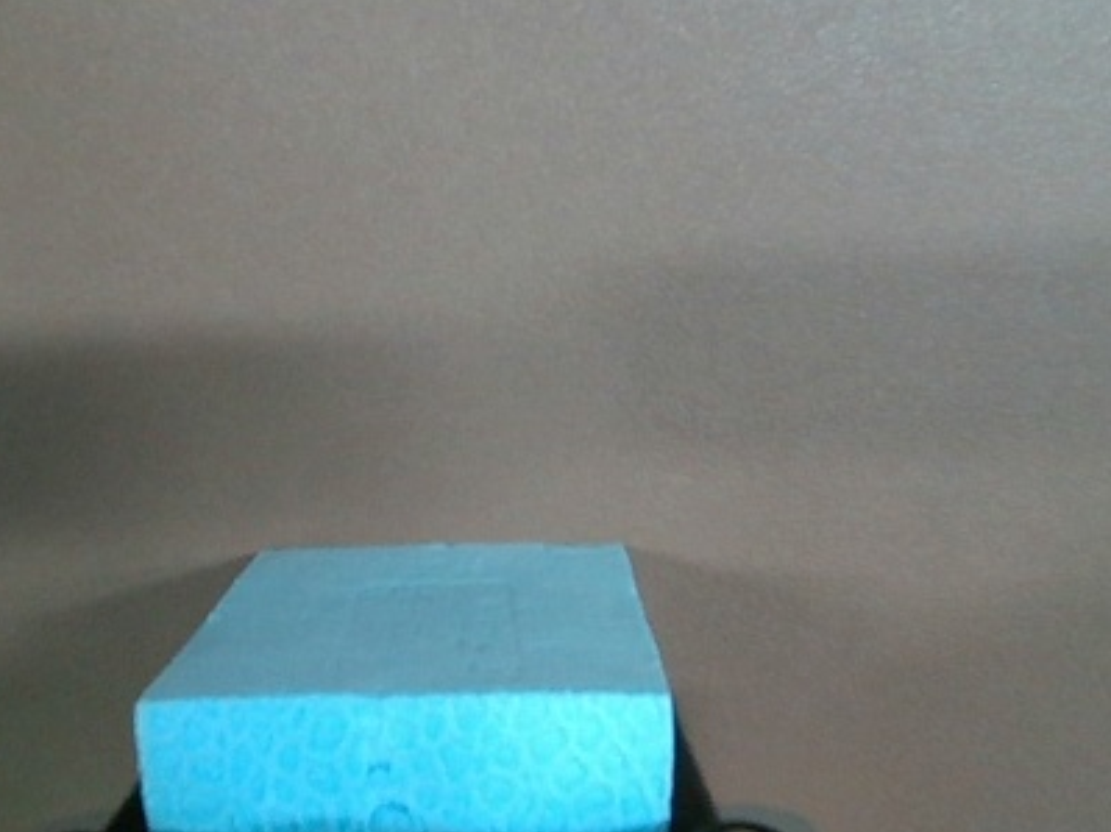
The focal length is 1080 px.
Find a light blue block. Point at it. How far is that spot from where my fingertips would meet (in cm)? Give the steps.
Where the fingertips would meet: pixel (434, 738), depth ≈ 16.4 cm
Light blue block: pixel (407, 744), depth ≈ 11.9 cm
Forward = object depth - fingertip depth = 11.9 - 16.4 = -4.5 cm
Right of the fingertips ≈ 0.0 cm
Down from the fingertips ≈ -1.6 cm
Distance = √(forward² + right² + down²) = √((-4.5)² + 0.0² + (-1.6)²) = 4.8 cm
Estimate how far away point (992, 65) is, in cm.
16.1
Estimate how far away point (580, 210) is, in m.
0.17
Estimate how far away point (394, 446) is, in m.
0.17
